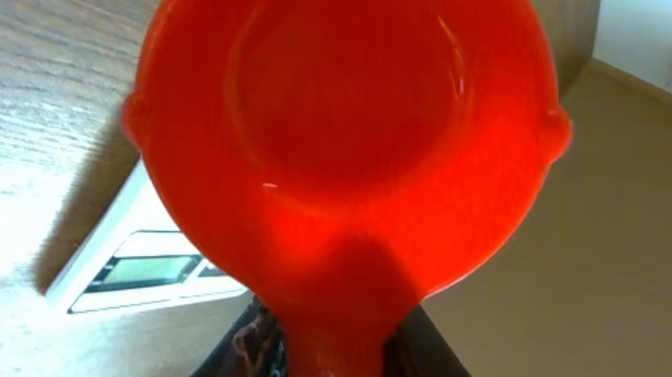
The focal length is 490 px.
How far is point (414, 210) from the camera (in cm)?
9.0
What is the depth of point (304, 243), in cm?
8.8
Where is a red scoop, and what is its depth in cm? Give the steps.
Position in the image: (346, 119)
Edges: (191, 238), (534, 15)
Size in the image = √((534 − 191)² + (238 − 15)²) = 409 px
Real size ≈ 6.9 cm
Distance from the camera = focal length × real size ÷ size in the image = 490 × 6.9 ÷ 409 = 8.3 cm
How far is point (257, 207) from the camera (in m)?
0.09
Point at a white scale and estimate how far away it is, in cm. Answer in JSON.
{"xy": [137, 268], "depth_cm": 23.8}
